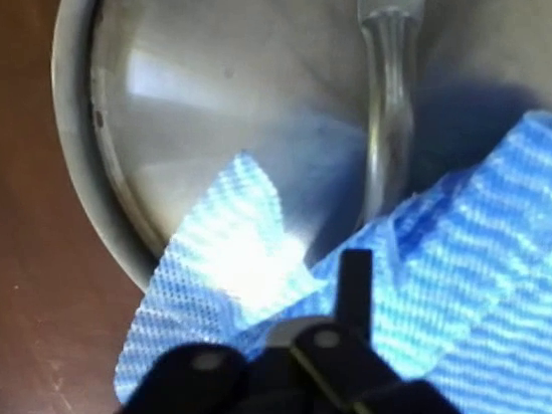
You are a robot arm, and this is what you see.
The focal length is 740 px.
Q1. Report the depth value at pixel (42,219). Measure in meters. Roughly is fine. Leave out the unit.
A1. 0.34

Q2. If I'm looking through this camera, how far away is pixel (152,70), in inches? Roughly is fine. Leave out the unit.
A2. 9

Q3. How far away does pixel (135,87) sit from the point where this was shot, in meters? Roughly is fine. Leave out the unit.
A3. 0.23

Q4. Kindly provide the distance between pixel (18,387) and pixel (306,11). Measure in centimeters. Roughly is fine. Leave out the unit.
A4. 25

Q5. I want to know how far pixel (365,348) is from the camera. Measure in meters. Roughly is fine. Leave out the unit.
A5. 0.12

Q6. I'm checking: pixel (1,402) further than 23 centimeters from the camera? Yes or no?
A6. Yes.

